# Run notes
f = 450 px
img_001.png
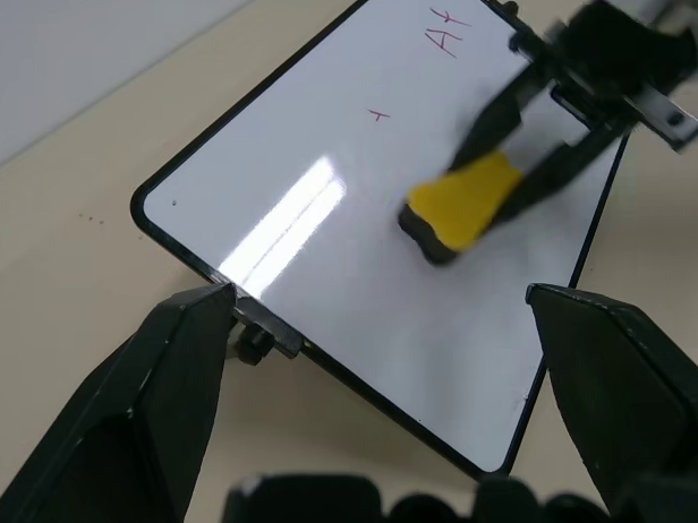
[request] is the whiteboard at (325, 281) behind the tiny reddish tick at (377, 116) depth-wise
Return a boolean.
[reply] False
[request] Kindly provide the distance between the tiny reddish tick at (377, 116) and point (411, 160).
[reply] Approximately 3.0 centimeters
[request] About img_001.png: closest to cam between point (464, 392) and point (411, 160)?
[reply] Point (464, 392)
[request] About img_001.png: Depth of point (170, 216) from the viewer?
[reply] Approximately 17.3 centimeters
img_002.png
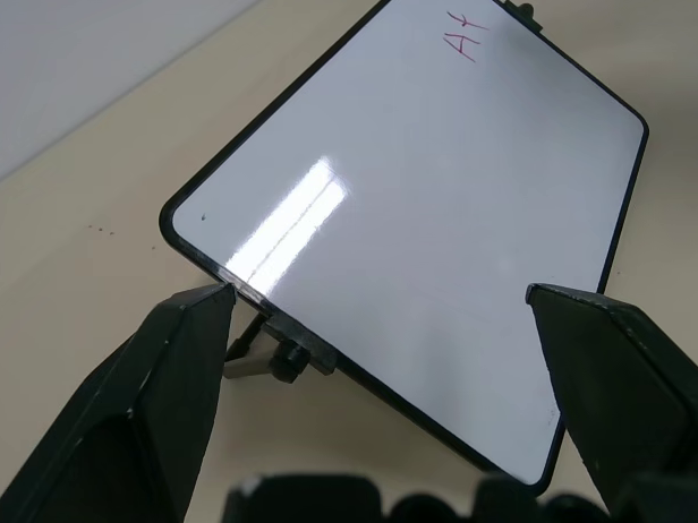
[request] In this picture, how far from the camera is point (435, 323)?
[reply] Approximately 18.1 centimeters
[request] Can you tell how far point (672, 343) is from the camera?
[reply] Approximately 6.8 centimeters
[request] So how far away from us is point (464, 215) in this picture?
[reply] Approximately 20.7 centimeters
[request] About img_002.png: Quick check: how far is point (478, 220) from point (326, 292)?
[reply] Approximately 8.6 centimeters
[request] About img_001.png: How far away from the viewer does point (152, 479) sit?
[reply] Approximately 6.3 centimeters
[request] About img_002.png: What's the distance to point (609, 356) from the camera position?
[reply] Approximately 7.4 centimeters
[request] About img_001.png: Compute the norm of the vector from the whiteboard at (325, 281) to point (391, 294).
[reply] Approximately 2.9 centimeters
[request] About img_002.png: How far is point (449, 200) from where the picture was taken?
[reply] Approximately 20.7 centimeters
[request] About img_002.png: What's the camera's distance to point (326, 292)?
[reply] Approximately 17.0 centimeters
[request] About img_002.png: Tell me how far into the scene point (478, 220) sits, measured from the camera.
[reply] Approximately 21.0 centimeters
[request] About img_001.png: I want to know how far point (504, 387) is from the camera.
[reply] Approximately 19.3 centimeters
